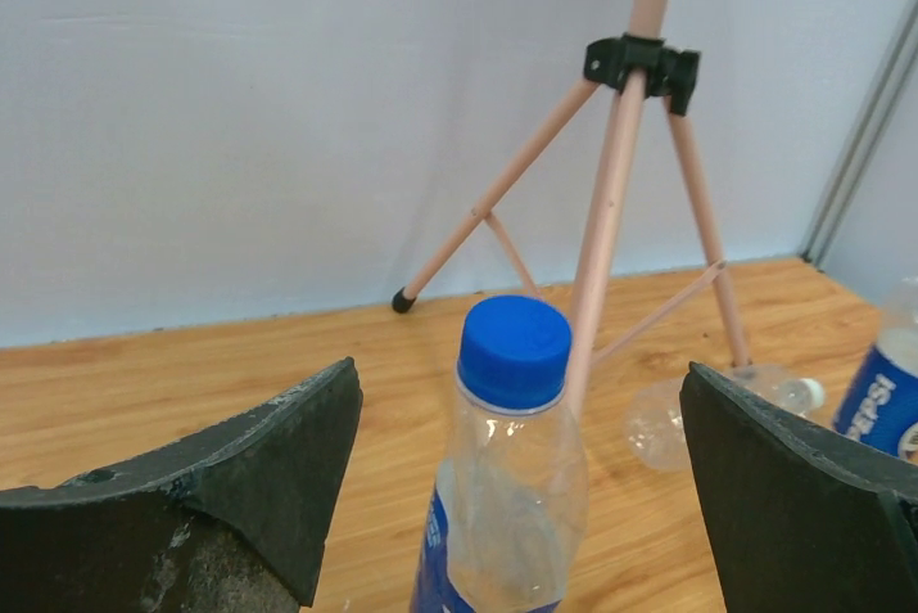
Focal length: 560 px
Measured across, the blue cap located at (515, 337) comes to 1.1 inches.
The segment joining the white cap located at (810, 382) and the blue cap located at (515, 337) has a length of 16.8 inches.
